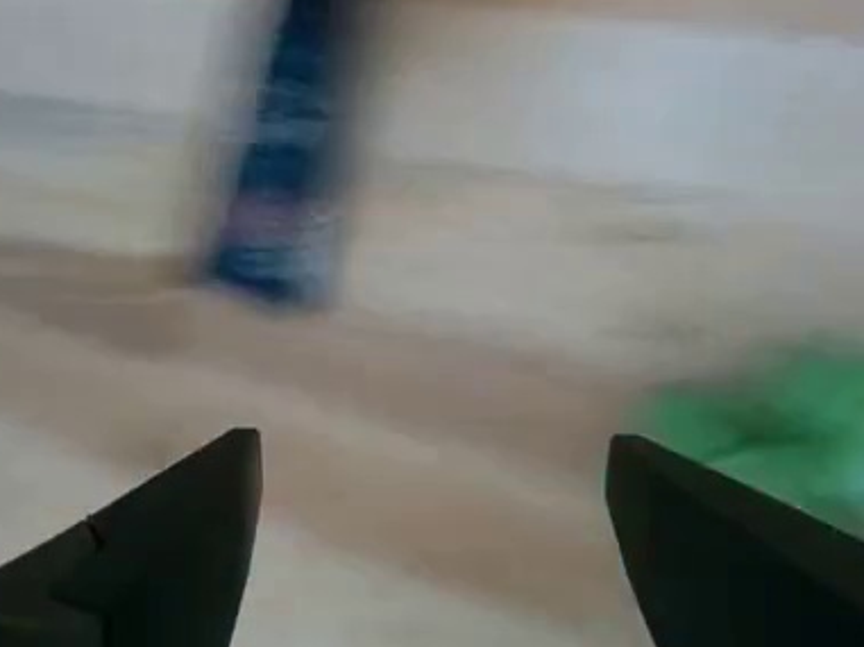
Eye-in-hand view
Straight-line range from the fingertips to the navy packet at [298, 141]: sixteen centimetres.
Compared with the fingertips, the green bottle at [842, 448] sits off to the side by ten centimetres to the right.
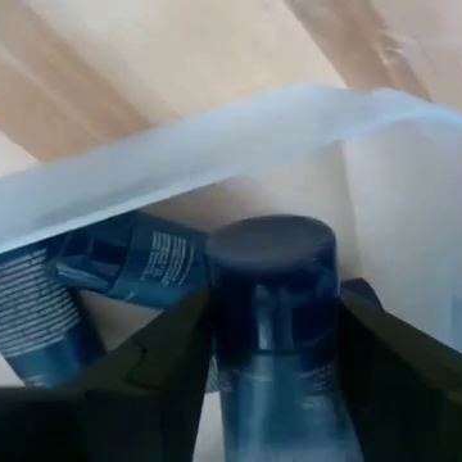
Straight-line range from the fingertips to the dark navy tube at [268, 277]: three centimetres.
